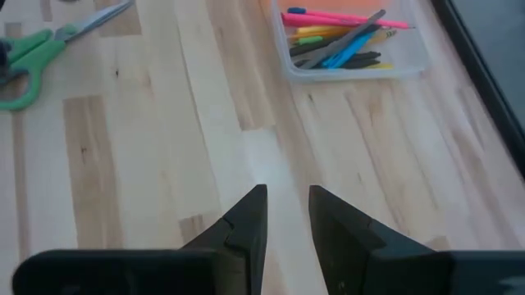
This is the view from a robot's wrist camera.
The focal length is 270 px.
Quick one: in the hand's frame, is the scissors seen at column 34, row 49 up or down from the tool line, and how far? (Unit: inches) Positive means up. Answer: 2.2
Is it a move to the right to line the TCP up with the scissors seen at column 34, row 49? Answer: no
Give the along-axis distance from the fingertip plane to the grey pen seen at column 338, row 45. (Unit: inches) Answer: 11.3
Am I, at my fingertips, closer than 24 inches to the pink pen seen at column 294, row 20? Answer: yes
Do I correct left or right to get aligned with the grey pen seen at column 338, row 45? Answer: right
